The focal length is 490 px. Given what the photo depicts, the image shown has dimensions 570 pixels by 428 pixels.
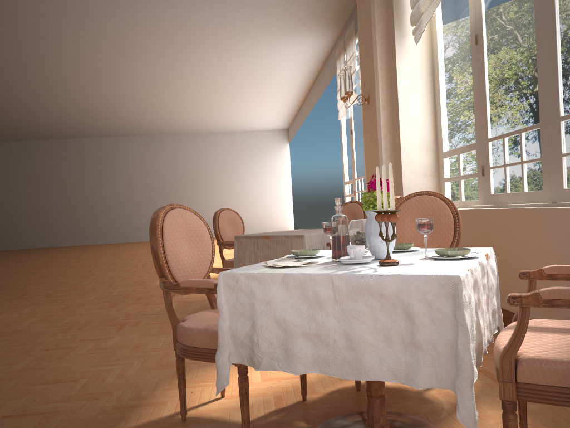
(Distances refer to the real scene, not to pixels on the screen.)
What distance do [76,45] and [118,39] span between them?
2.65ft

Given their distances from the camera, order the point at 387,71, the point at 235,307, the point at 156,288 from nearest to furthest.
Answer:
the point at 235,307 → the point at 387,71 → the point at 156,288

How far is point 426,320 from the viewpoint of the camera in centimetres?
132

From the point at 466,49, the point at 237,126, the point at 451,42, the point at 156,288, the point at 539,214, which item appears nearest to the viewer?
the point at 539,214

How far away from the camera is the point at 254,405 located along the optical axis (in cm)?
223

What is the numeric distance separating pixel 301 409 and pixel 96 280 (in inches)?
234

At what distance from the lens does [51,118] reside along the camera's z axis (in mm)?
14692

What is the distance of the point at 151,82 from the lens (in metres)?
11.4

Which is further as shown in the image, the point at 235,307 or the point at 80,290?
the point at 80,290

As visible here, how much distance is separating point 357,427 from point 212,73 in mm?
10205

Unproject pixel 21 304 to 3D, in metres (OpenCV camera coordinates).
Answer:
(-2.94, 0.94, 5.50)

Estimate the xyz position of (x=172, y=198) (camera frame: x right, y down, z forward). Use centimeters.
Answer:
(-429, -81, 1878)

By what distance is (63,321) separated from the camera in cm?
440

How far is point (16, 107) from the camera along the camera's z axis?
42.8 ft

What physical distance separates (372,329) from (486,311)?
536mm

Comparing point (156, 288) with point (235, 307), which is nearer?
point (235, 307)

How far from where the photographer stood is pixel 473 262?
152 centimetres

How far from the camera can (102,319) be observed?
4394 mm

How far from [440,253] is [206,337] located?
0.92 metres

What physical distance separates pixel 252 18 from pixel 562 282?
22.1 feet

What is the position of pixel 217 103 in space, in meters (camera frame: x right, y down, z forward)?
(-1.91, -3.30, 13.97)

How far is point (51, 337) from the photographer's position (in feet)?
12.4

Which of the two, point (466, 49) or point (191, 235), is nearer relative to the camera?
point (191, 235)
